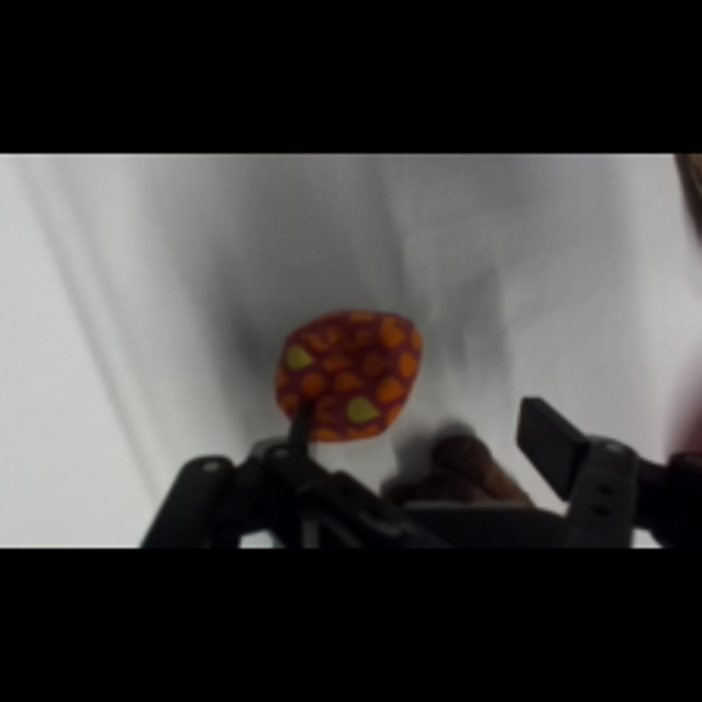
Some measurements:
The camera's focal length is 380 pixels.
Jaw opening for the ball at (349, 374) in m?
0.059 m
For this image, determine the depth of the ball at (349, 374). I need it in m.
0.159 m
